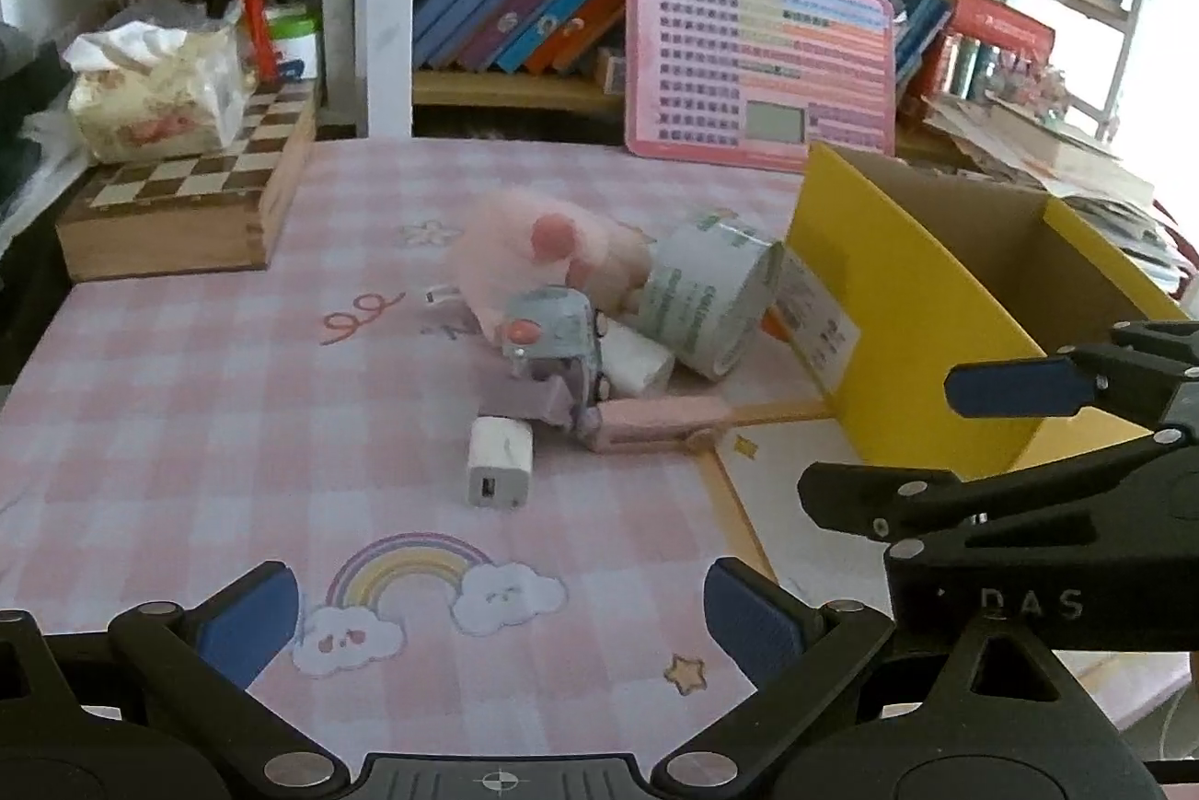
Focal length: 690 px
<question>Judging by true size rather than image size, which is smaller: the tape roll near column 712, row 280 or the pink board near column 748, row 60? Answer in JSON.</question>
<answer>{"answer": "tape roll"}</answer>
<question>If the white charger near column 498, row 442 were slid to the pink board near column 748, row 60, which way would it move in the image, down or up? Answer in JSON.</question>
<answer>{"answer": "up"}</answer>
<question>Down or up in the picture: which way must the white charger near column 498, row 442 go to end up at the tape roll near column 712, row 280? Answer in JSON.</question>
<answer>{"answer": "up"}</answer>
<question>To end up at the chessboard box near column 216, row 209, should the pink board near column 748, row 60 be nudged left or right? Answer in JSON.</question>
<answer>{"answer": "left"}</answer>
<question>The pink board near column 748, row 60 is fixed in place. Closer to the camera or farther from it: which way does the chessboard box near column 216, row 209 have to go to reach it? Answer in JSON.</question>
<answer>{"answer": "farther"}</answer>
<question>Which side of the image would the white charger near column 498, row 442 move toward on its way to the tape roll near column 712, row 280, the left or the right? Answer in JSON.</question>
<answer>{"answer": "right"}</answer>
